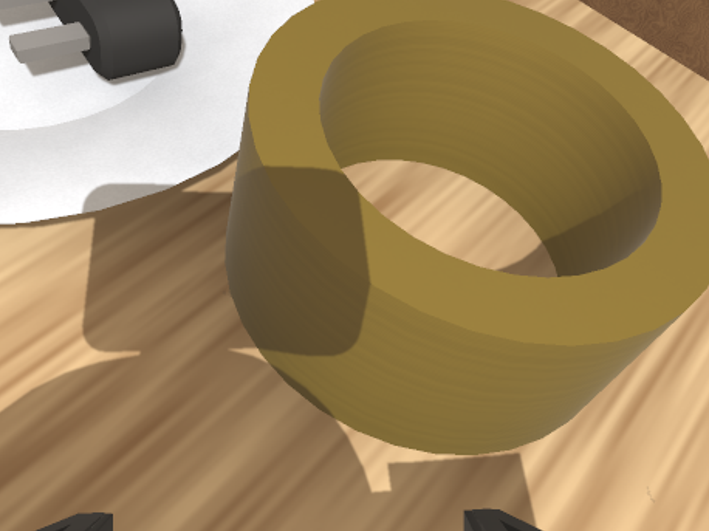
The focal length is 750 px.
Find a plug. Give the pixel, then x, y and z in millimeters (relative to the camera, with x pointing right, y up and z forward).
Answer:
[95, 5], at (-65, 65, 186)

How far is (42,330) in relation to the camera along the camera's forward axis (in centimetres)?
16.1

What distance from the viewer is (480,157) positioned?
214 millimetres

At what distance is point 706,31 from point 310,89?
569 mm

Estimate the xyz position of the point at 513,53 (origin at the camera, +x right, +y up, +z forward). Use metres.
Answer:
(0.039, 0.053, 0.188)

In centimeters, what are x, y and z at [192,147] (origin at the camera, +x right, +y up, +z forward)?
(-4.0, 2.9, 18.4)

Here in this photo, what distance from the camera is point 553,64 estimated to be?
18.6 cm

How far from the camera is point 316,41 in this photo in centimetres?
16.5

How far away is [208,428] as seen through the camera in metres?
0.157

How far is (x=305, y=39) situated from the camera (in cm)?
16.5

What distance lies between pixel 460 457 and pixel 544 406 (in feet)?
0.082

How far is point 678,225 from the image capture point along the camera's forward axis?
15.6cm

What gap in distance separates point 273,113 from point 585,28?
183 mm

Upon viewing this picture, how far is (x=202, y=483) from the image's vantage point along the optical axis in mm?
150
